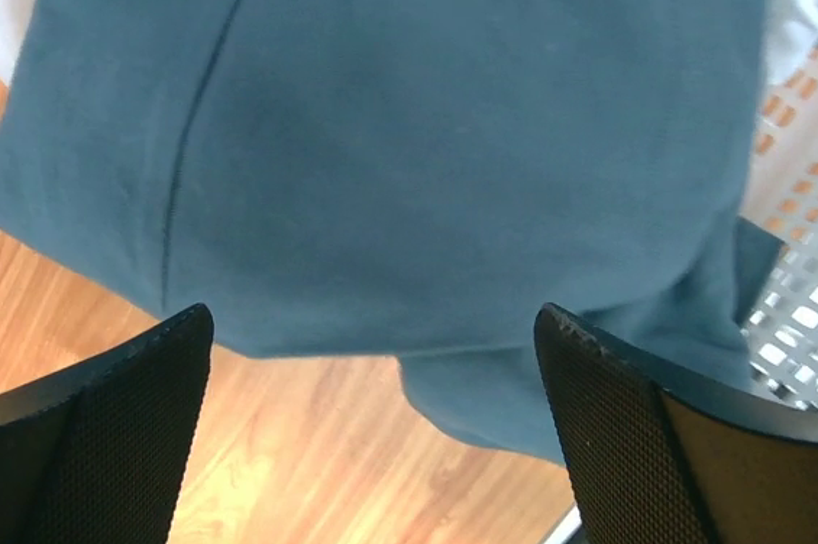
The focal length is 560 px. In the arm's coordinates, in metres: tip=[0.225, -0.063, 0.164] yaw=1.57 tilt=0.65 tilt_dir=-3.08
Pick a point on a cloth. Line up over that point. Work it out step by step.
Cloth: at (377, 128)
Going straight down, the gripper lands at: (378, 300)
Error right in the image ≈ 0.000 m
Error up in the image ≈ 0.051 m
Image right, in the arm's axes = (cos(yaw), sin(yaw)) = (cos(1.57), sin(1.57)) = (0.001, 1.000)
Image up, in the arm's axes = (-sin(yaw), cos(yaw)) = (-1.000, 0.001)
Move = error right · image right + error up · image up = 0.000 · (0.001, 1.000) + 0.051 · (-1.000, 0.001) = (-0.051, 0.000) m
Goal = tip + move = (0.225, -0.063) + (-0.051, 0.000) = (0.174, -0.063) m
Length of the move = √((-0.051)² + 0.000²) = 0.051 m
Lined up before the move (within 0.02 m)? 0.051 ≥ 0.02, so no
